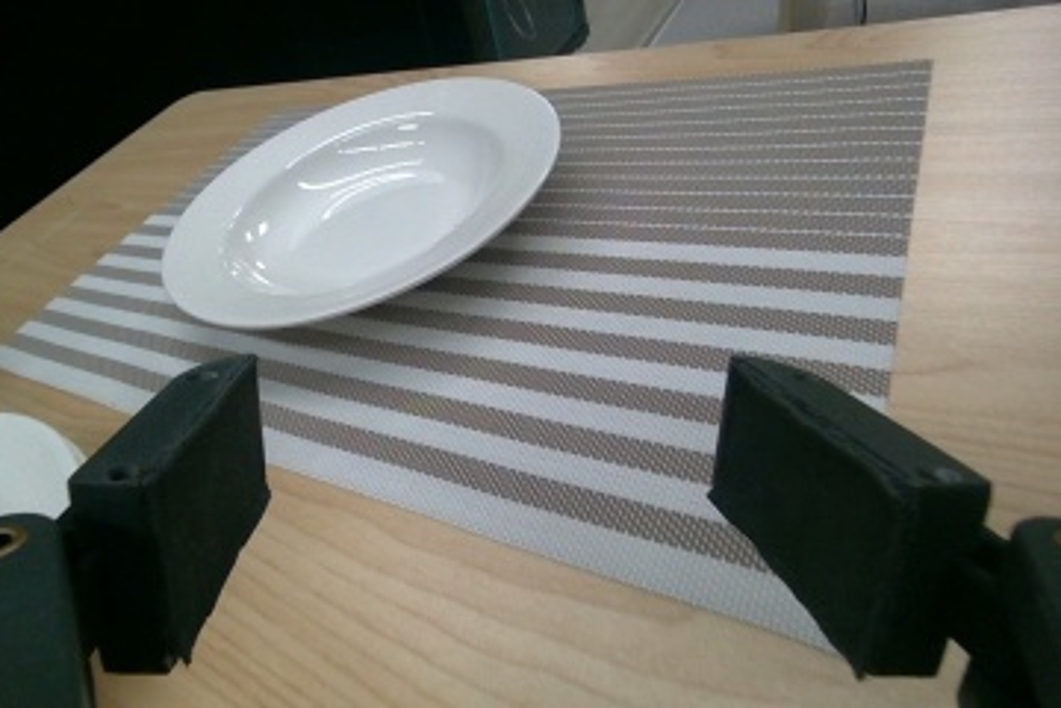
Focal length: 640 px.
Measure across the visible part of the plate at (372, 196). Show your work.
True size: about 20.3 cm
Opposite edges: (165, 286), (555, 119)
Apparent size = sqrt((555 - 165)^2 + (286 - 119)^2) = 424 px
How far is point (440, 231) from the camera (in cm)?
32.3
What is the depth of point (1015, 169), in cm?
24.0
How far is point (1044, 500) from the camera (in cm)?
16.1
